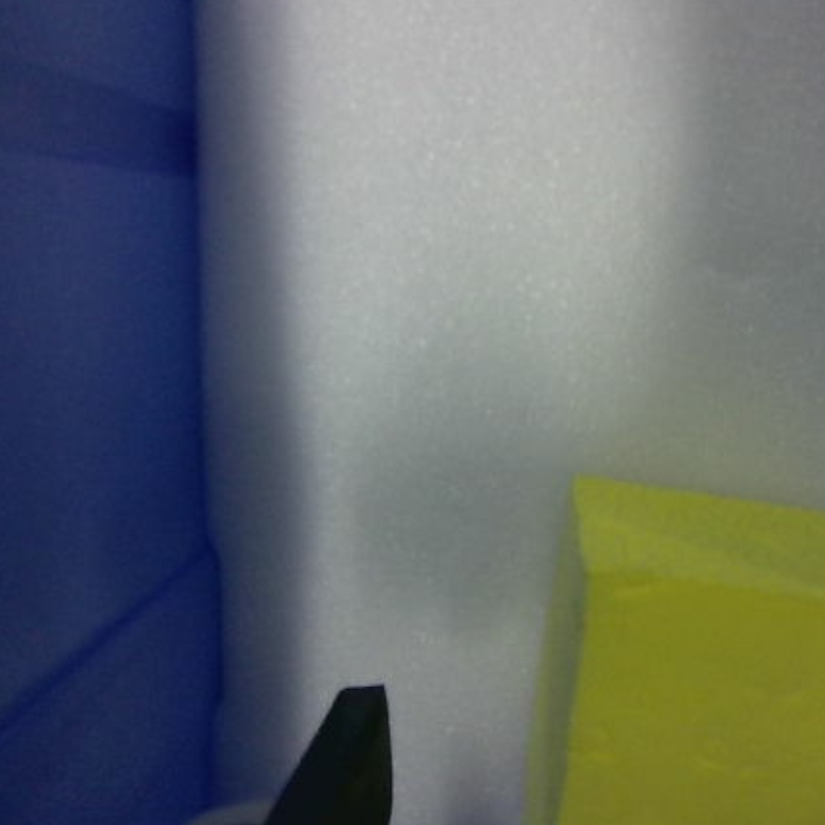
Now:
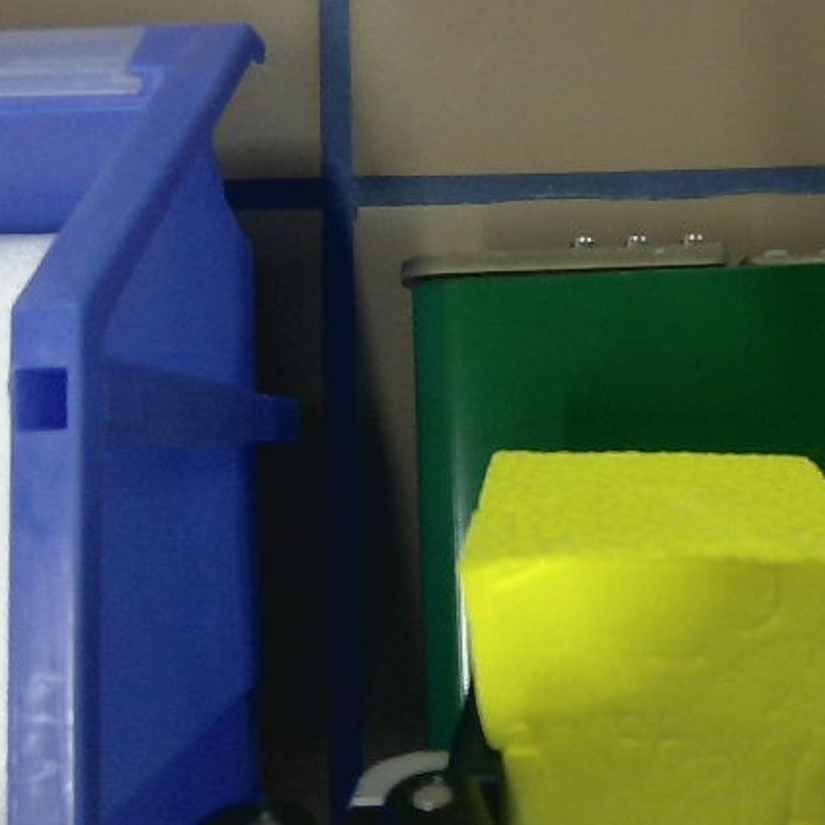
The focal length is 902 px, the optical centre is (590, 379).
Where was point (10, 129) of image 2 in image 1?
out of view
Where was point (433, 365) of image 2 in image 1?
out of view
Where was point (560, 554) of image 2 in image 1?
moved
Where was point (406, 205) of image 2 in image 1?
out of view
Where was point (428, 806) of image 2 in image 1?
on the gripper
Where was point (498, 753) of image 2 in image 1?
moved
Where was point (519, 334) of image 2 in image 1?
out of view
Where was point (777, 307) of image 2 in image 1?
out of view
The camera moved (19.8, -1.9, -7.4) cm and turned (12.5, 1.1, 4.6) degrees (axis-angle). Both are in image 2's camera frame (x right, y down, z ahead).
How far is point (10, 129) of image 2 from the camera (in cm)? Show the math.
Same point in image 1: out of view, so can't triangulate
Estimated depth ~ 22.7 cm
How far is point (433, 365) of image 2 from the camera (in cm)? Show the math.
Same point in image 1: out of view, so can't triangulate
Estimated depth ~ 22.1 cm
